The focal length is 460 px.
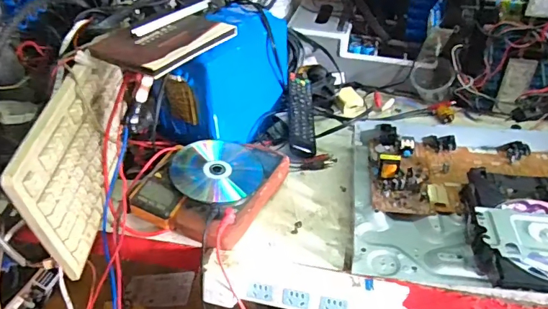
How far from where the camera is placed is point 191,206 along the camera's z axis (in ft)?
1.77

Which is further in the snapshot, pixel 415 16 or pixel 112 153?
pixel 415 16

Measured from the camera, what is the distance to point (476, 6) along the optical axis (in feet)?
2.18

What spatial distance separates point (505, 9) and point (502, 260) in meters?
0.38

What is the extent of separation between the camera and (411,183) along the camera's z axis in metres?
0.58

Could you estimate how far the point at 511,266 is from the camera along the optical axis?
0.46 meters

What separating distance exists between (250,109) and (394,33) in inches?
12.84

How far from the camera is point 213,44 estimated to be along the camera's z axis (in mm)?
569

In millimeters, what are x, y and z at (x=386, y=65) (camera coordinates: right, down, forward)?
(195, -155, 793)

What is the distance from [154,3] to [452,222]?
574mm

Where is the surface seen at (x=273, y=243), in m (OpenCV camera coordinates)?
(-0.001, 0.106, 0.545)

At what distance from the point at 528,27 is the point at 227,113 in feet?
1.46

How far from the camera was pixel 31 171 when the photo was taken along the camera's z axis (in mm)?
441

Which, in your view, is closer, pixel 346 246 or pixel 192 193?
pixel 346 246

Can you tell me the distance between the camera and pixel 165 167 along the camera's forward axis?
1.904 feet

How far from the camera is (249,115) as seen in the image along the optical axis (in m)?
0.68

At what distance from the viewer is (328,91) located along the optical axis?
2.511ft

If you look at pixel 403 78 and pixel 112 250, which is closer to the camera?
pixel 112 250

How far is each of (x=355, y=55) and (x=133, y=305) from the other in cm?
58.6

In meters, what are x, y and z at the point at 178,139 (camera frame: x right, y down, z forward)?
(-0.139, -0.022, 0.666)

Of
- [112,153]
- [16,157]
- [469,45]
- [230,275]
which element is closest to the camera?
[16,157]

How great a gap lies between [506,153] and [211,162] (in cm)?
40.8

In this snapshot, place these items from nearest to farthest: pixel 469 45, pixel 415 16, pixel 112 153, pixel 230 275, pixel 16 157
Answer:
1. pixel 16 157
2. pixel 230 275
3. pixel 112 153
4. pixel 469 45
5. pixel 415 16
